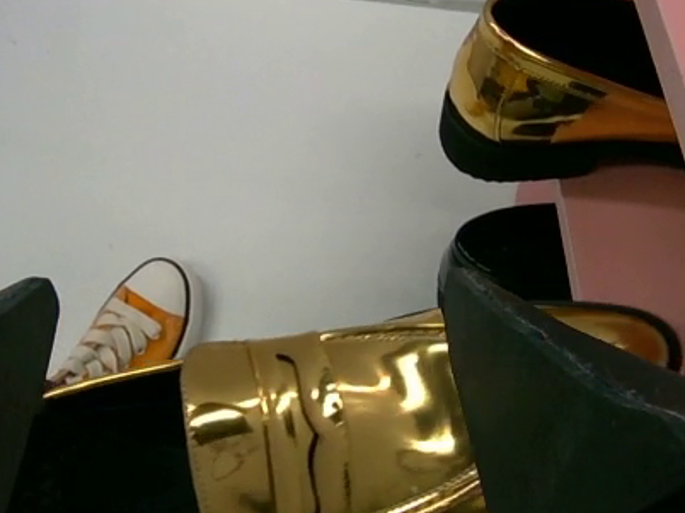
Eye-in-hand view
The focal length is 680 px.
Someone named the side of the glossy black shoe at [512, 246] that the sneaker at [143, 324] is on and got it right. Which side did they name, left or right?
left
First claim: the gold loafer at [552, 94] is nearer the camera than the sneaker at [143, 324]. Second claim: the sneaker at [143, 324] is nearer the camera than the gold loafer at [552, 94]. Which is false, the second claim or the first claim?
the second claim
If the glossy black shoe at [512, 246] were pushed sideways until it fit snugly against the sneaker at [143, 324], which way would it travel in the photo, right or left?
left
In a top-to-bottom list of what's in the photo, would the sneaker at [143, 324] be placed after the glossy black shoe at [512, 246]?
yes
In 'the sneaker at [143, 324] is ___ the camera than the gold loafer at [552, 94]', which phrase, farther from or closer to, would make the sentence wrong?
closer to
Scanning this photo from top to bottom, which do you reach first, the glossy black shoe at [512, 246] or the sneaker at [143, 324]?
the glossy black shoe
